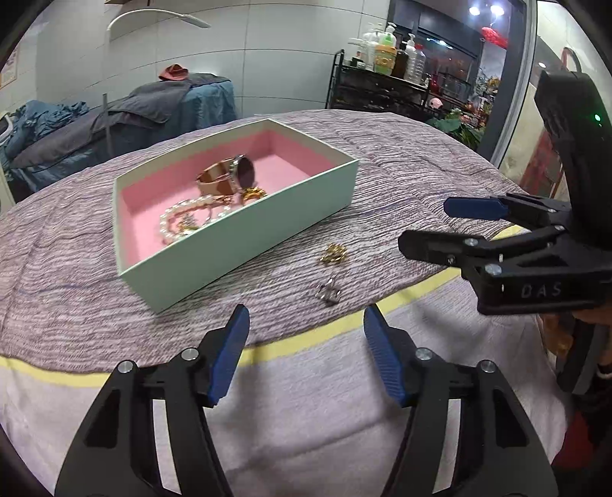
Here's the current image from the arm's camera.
Tell me the distance from the viewpoint to the spot at pixel x=406, y=87.
a: 1101 millimetres b: 670 millimetres
Answer:
b
Next, the distance between the spot at pixel x=287, y=106 and the spot at pixel x=294, y=215.
a: 864 millimetres b: 1279 millimetres
Answer:
b
please estimate depth for the spot at pixel x=363, y=85
a: 332 millimetres b: 686 millimetres c: 161 millimetres
Answer:
b
Depth of the spot at pixel x=185, y=64 from the viewer?
a: 546 millimetres b: 936 millimetres
Answer:
b
Is the spot at pixel x=294, y=215 further away from the camera than the spot at pixel x=374, y=214?
a: No b: Yes
Answer:
a
